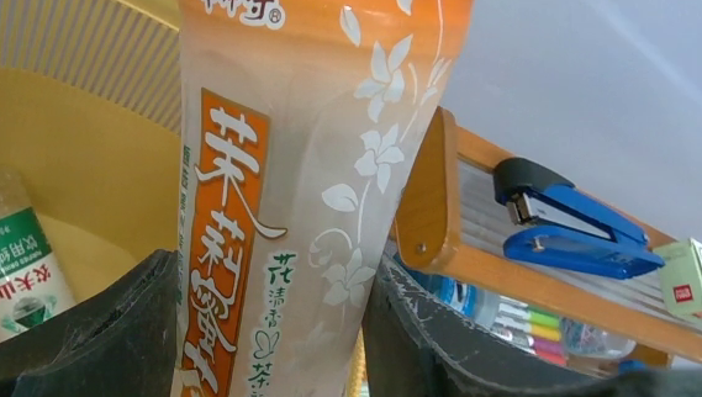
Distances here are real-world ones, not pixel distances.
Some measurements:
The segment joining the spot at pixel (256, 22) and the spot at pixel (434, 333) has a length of 60 millimeters.
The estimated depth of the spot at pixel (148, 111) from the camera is 318 millimeters.
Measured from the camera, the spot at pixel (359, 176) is 103 millimeters away.
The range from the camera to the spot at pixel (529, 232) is 329 millimeters.
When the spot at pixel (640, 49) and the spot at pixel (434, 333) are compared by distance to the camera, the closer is the spot at pixel (434, 333).
